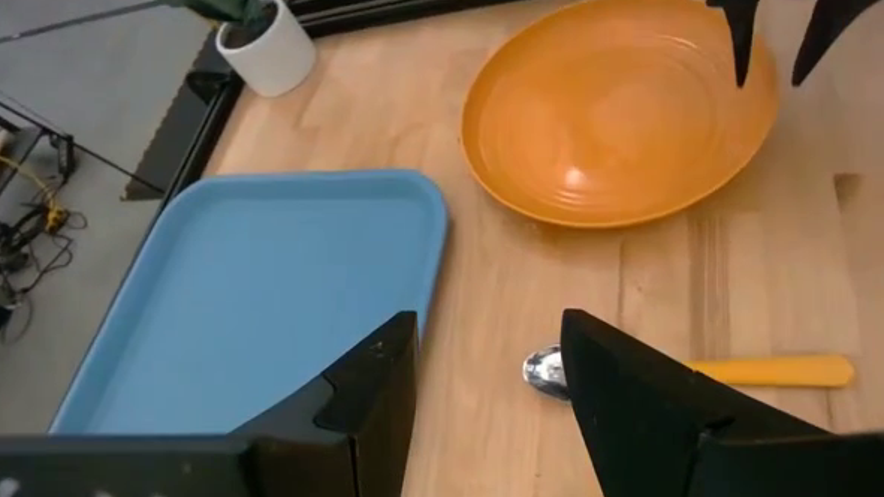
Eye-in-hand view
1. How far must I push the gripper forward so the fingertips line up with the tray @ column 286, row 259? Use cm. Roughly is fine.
35cm.
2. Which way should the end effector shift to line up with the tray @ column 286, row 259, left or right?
Left.
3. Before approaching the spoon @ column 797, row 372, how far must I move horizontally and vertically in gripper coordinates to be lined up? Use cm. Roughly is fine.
20cm to the right / 11cm down.
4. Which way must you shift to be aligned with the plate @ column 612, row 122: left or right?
Right.
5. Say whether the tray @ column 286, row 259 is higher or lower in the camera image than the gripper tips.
Higher.
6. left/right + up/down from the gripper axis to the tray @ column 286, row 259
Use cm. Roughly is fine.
17cm to the left / 12cm down.
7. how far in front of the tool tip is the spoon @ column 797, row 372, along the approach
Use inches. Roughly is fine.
6in.
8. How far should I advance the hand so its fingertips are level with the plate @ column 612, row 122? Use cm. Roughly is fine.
34cm.
